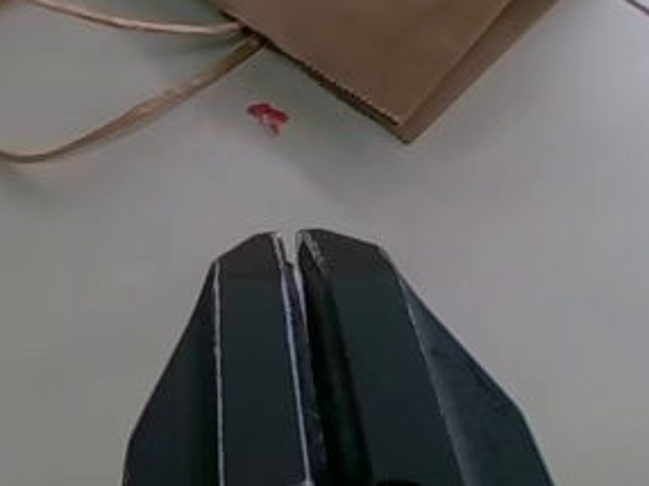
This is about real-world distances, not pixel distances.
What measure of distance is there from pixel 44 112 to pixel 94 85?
1.9 cm

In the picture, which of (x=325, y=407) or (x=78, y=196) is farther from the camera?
(x=78, y=196)

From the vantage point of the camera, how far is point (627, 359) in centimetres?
24.8

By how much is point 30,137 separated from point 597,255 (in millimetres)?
169

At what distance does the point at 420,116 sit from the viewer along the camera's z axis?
28.1 centimetres

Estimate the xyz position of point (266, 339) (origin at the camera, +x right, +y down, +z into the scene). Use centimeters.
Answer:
(-0.5, 0.8, 7.5)

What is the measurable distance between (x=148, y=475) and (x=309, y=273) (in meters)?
0.026

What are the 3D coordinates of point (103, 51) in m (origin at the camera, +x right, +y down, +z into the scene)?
(-0.072, -0.063, 0.285)

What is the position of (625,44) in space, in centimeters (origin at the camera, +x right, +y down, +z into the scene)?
(10.0, -6.7, 31.0)

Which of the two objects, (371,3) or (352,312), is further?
(371,3)

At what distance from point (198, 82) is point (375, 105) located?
5.7 cm

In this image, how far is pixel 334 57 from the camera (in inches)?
10.93

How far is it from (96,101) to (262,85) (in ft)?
0.173

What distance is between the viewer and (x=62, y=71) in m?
0.278

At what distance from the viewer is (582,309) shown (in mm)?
253

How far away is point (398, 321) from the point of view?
76mm

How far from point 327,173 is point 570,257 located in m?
0.072

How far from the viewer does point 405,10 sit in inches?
10.99

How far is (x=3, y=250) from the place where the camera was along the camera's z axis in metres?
0.241

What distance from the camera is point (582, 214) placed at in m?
0.270
